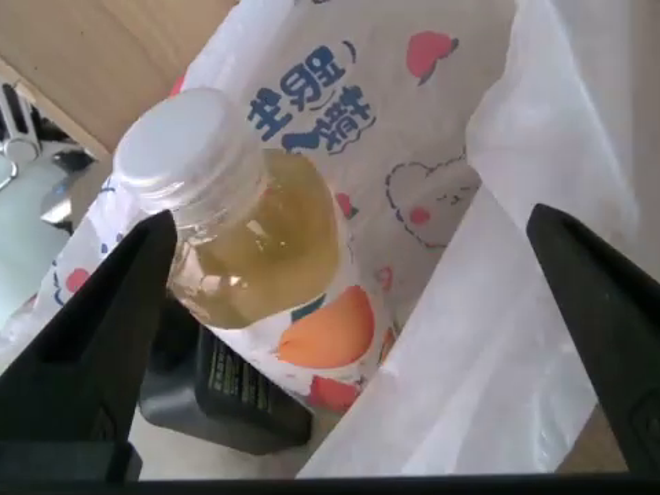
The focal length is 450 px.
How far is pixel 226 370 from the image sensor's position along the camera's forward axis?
0.193 metres

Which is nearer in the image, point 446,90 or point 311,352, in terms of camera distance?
point 311,352

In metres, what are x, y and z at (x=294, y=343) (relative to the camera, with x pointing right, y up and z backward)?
(-0.013, -0.035, -0.163)

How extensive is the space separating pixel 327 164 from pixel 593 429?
0.185 meters

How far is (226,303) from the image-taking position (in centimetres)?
14.6

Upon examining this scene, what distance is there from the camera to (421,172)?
284 mm

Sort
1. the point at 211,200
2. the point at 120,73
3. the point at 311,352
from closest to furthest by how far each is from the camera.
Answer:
the point at 211,200 → the point at 311,352 → the point at 120,73

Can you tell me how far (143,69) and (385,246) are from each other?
411 mm

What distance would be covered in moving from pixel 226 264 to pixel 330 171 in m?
0.143

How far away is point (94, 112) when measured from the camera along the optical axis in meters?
0.533

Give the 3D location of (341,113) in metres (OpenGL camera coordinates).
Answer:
(0.006, 0.076, -0.255)

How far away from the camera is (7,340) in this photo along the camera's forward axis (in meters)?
0.207

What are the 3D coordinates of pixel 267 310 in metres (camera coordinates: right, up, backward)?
(-0.021, -0.021, -0.149)

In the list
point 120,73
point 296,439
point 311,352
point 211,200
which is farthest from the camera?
point 120,73

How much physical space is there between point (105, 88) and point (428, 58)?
0.424m

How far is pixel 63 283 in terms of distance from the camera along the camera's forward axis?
8.86 inches

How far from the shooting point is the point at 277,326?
6.08 inches

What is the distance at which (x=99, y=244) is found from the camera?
22.4cm

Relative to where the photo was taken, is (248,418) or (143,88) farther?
(143,88)

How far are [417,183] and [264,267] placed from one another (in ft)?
0.551

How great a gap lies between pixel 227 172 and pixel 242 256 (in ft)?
0.088

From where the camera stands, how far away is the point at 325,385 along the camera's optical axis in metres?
0.191

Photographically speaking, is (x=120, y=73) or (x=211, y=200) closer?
(x=211, y=200)
